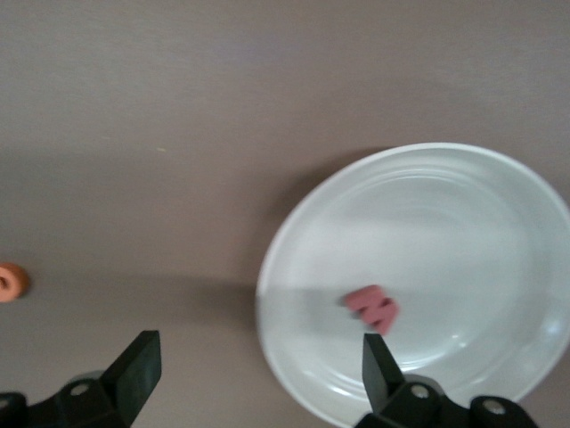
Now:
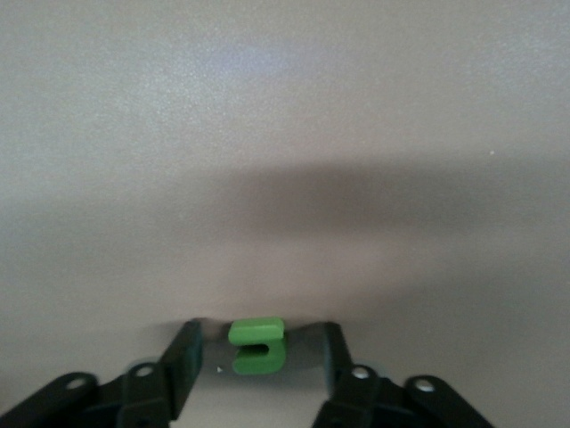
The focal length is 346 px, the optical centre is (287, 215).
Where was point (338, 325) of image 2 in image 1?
on the gripper
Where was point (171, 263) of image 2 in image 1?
out of view
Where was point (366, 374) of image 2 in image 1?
on the gripper
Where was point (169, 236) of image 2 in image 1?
out of view
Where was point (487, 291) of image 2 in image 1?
[26, 269]
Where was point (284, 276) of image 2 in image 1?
out of view
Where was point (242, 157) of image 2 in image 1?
out of view
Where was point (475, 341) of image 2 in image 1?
[22, 301]
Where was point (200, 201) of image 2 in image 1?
out of view
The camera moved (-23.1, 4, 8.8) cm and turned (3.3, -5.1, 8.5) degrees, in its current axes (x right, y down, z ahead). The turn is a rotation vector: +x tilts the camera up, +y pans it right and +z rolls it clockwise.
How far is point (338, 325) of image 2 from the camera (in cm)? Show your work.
In image 1: it moves with the camera, so can't triangulate
Depth ≈ 15.1 cm
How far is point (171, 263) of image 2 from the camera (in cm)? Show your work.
In image 1: out of view, so can't triangulate
Depth ≈ 15.2 cm
